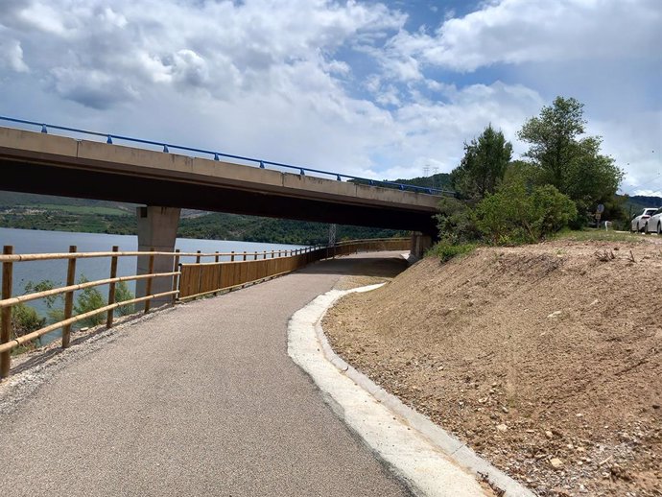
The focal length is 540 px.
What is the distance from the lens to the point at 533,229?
15562 mm

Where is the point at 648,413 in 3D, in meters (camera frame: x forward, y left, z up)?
(4.71, -2.75, -1.43)

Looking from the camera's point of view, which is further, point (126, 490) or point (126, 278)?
point (126, 278)

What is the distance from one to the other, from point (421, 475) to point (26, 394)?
13.6ft

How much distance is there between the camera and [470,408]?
20.3 feet

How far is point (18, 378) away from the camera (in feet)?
20.5

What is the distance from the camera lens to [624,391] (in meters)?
5.10

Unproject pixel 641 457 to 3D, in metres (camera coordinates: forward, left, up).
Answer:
(4.34, -2.49, -1.67)

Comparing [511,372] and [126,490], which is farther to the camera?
[511,372]

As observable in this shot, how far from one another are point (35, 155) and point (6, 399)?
25233 mm

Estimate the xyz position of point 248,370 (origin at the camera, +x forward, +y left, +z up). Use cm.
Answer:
(768, 118, -173)

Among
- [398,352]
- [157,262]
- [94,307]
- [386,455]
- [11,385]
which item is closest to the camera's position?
[386,455]

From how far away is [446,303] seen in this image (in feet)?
35.1

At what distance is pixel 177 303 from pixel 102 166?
17172mm

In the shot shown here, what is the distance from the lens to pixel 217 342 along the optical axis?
9547mm

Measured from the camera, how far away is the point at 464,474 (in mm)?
4816

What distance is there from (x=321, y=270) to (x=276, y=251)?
6464 mm

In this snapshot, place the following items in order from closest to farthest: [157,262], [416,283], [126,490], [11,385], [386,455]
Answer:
[126,490] → [386,455] → [11,385] → [416,283] → [157,262]

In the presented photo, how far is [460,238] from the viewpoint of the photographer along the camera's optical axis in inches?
815

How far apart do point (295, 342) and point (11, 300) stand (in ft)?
18.2

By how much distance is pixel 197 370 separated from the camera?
289 inches

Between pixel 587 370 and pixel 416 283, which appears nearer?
pixel 587 370

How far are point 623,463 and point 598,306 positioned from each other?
3.06m
